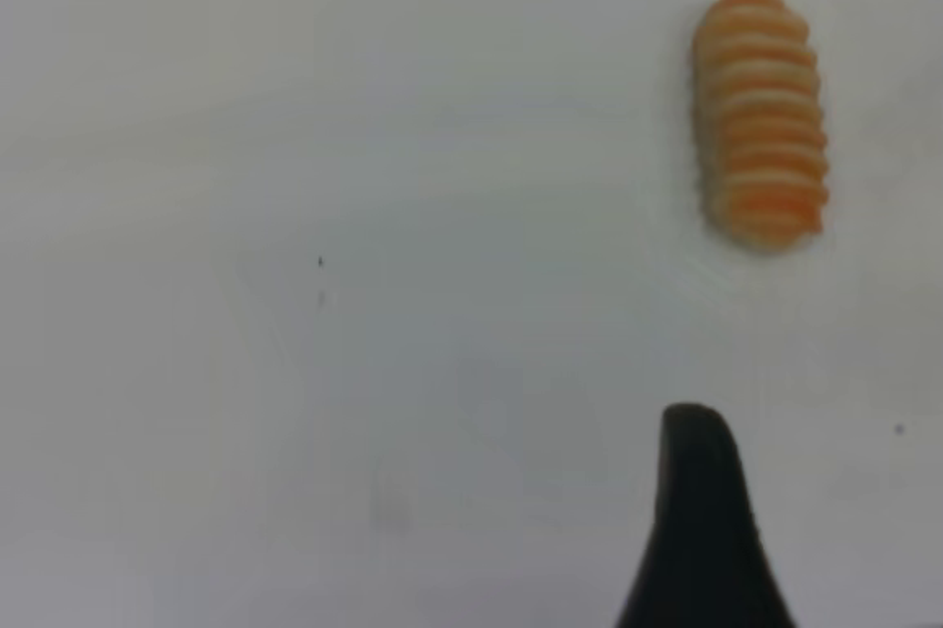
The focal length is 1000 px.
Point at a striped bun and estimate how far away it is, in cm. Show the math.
Position in the image: (759, 116)
Endpoints: (694, 127), (822, 115)
Size in the image = sqrt((822 - 694)^2 + (127 - 115)^2) = 129 px
Physical size ≈ 6.6 cm
Depth = focal length * physical size / size in the image = 1000 * 6.6 / 129 = 51.2 cm
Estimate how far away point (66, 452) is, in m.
0.481
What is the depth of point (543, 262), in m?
0.520
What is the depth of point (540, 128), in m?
0.553
